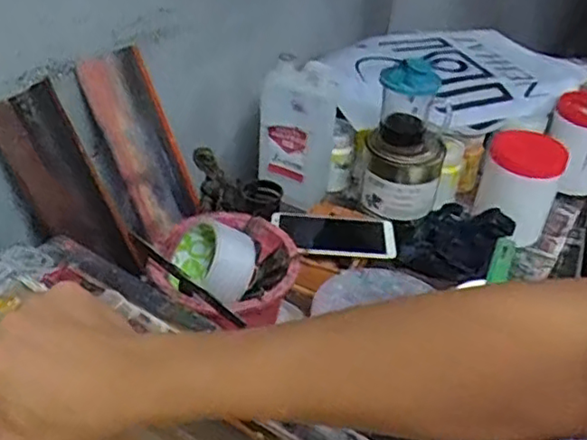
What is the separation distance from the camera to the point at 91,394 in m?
0.338

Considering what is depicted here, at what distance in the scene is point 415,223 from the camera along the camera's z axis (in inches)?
34.07

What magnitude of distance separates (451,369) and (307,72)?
641mm

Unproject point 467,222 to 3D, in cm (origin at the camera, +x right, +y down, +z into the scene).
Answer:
(23.6, 0.4, 86.9)

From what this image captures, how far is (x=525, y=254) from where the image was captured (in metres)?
0.917

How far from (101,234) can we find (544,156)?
58.0cm

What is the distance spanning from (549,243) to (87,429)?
0.766 metres

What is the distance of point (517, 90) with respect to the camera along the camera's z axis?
1009mm

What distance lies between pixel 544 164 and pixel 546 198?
0.731 ft

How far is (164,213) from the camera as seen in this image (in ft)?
2.586

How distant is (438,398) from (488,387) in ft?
0.078

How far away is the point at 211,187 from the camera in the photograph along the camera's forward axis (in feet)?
2.489

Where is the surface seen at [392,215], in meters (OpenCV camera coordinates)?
(0.137, -0.006, 0.882)

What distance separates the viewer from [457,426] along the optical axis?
0.974ft

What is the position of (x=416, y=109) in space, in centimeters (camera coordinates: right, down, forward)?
(17.3, -15.5, 90.3)

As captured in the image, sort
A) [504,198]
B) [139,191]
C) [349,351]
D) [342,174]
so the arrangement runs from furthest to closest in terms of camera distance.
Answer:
[504,198] > [342,174] > [139,191] > [349,351]

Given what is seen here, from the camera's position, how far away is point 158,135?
0.786 metres

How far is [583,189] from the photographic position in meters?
1.006

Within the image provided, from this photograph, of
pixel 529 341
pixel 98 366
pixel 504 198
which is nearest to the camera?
pixel 529 341

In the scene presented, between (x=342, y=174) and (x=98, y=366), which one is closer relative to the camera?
(x=98, y=366)

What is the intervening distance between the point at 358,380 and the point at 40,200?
0.483m

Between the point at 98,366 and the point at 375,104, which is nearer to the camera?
the point at 98,366

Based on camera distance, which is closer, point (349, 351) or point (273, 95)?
point (349, 351)
